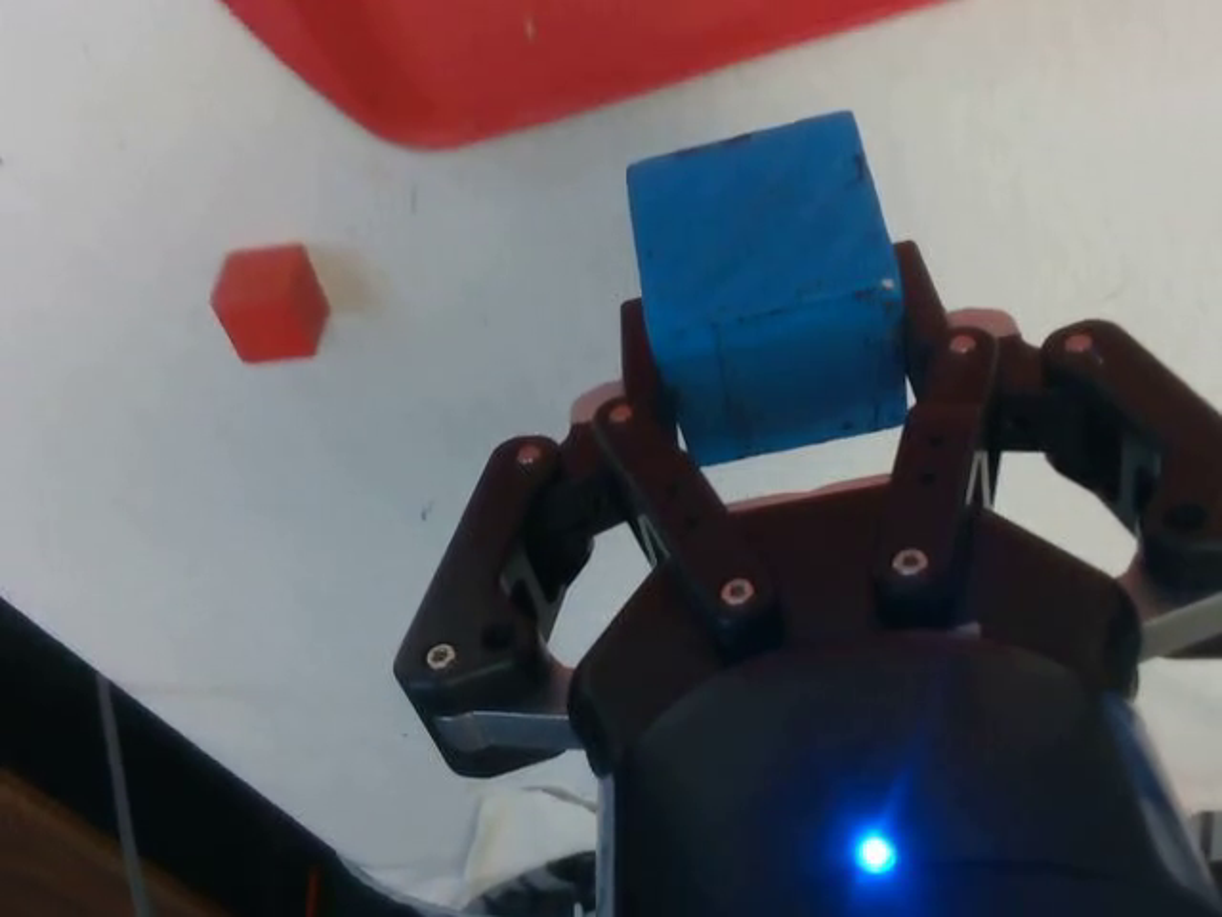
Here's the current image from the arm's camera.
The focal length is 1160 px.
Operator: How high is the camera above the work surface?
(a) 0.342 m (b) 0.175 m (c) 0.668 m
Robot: a
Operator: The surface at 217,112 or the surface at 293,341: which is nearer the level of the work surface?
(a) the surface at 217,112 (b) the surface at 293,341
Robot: a
